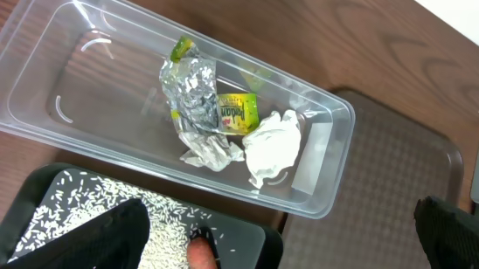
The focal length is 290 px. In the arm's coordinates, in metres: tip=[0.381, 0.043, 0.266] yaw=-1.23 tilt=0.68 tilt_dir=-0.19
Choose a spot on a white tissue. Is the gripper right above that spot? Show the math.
White tissue: at (271, 143)
Spot straight below the gripper: (193, 164)
Gap right in the picture ≈ 0.090 m
Gap up in the picture ≈ 0.025 m
Picture right, in the arm's axes = (cos(yaw), sin(yaw)) = (cos(-1.23), sin(-1.23)) = (0.334, -0.942)
Picture up, in the arm's axes = (-sin(yaw), cos(yaw)) = (0.942, 0.334)
Move = gap right · picture right + gap up · picture up = 0.090 · (0.334, -0.942) + 0.025 · (0.942, 0.334) = (0.054, -0.076) m
Target = tip + move = (0.381, 0.043) + (0.054, -0.076) = (0.435, -0.033) m
Distance to move = √(0.054² + (-0.076)²) = 0.093 m
Lined up (within 0.02 m)? 0.093 ≥ 0.02, so no
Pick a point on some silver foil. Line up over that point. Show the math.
Silver foil: at (187, 76)
Spot straight below the gripper: (193, 164)
Gap right in the picture ≈ -0.016 m
Gap up in the picture ≈ 0.089 m
Picture right, in the arm's axes = (cos(yaw), sin(yaw)) = (cos(-1.23), sin(-1.23)) = (0.334, -0.942)
Picture up, in the arm's axes = (-sin(yaw), cos(yaw)) = (0.942, 0.334)
Move = gap right · picture right + gap up · picture up = -0.016 · (0.334, -0.942) + 0.089 · (0.942, 0.334) = (0.078, 0.045) m
Target = tip + move = (0.381, 0.043) + (0.078, 0.045) = (0.459, 0.088) m
Distance to move = √(0.078² + 0.045²) = 0.090 m
Lined up to begin with (within 0.02 m)? 0.090 ≥ 0.02, so no
